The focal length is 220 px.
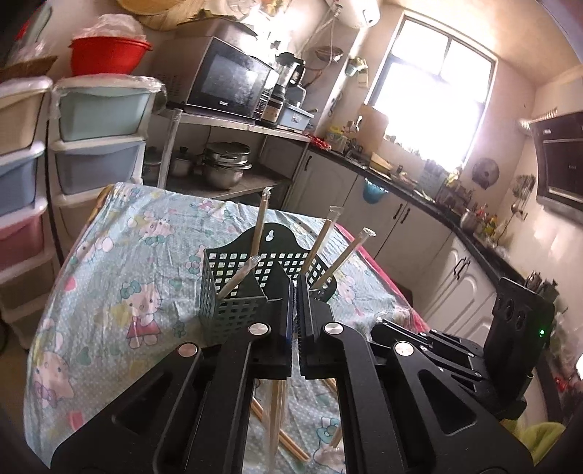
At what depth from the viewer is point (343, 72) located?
1548 millimetres

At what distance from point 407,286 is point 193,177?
1.660 metres

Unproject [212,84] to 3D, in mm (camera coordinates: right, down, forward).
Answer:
(-270, -508, 617)

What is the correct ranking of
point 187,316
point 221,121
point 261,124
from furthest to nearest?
point 261,124
point 221,121
point 187,316

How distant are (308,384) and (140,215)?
18.77 inches

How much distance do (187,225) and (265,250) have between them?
26.7 centimetres

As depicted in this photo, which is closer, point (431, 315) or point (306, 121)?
point (431, 315)

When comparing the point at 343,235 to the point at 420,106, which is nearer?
the point at 343,235

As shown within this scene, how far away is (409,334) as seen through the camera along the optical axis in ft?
0.516

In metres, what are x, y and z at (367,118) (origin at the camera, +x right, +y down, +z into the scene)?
(0.700, -1.050, 1.793)

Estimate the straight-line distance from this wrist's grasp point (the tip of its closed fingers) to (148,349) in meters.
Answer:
0.231

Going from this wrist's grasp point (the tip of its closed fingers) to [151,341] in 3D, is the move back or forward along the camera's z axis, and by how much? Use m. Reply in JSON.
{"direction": "forward", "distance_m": 0.096}

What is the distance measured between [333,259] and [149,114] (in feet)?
2.357

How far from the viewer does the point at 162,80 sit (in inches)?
23.05

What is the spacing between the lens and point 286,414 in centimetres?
21.4

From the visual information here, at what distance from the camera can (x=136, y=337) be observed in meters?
0.220

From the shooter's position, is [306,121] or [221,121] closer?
[221,121]

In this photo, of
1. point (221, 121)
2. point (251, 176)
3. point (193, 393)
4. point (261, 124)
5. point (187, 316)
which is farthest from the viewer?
point (251, 176)

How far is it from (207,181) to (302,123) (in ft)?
2.696

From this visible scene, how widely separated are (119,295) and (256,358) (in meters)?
0.315

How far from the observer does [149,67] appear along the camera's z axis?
1.956 feet

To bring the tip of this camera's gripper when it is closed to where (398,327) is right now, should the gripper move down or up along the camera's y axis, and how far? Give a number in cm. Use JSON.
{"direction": "down", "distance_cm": 4.7}

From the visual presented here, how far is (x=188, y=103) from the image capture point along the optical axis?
585 mm

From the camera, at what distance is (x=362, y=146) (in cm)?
185.5

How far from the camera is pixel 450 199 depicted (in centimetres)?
160.2

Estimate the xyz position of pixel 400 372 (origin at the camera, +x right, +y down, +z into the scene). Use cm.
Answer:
(3.4, 4.3, 5.3)

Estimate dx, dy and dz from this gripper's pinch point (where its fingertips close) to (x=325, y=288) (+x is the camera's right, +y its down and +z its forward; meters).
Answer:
(0.048, 0.043, 0.174)
